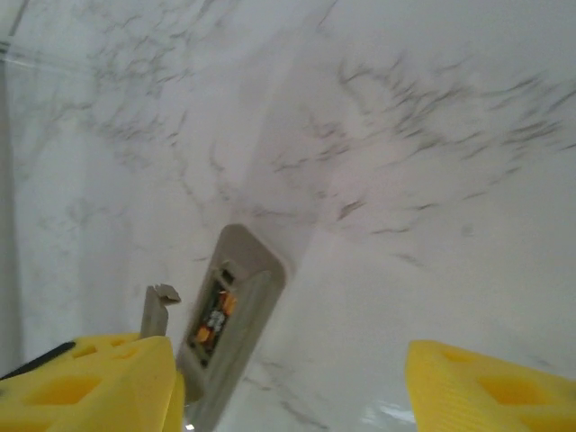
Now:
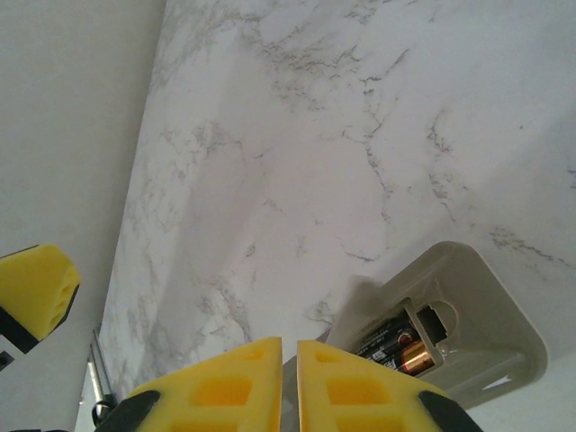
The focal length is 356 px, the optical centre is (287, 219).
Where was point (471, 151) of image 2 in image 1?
[231, 166]
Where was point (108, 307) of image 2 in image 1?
hidden
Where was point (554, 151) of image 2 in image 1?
[263, 154]
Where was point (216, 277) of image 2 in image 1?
[118, 326]
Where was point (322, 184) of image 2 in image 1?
[165, 218]
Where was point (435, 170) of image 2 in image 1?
[219, 184]
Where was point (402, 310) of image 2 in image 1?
[215, 278]
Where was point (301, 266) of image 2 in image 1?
[171, 284]
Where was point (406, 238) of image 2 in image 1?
[218, 234]
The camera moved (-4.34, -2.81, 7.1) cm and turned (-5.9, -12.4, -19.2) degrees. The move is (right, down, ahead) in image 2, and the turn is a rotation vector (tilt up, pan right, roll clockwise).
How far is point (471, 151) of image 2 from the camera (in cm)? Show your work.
Same point in image 1: (231, 166)
Lens distortion: small
Without the rotation = (231, 166) rotated by (5.9, 12.4, 19.2) degrees = (334, 126)
Disparity in x = 334 - 471 = -137 px
Pixels from centre = 334 - 287 = 47 px
Depth = (focal length * move right - pixels from centre * move ahead) / disparity = (356 * (-4.34) - 47 * 7.1) / (-137) = (-1545.04 - 333.7) / (-137) = -1878.74 / (-137) = 13.7 cm
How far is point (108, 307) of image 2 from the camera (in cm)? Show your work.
Same point in image 1: hidden, so can't triangulate
Depth by eye ≈ 61.6 cm
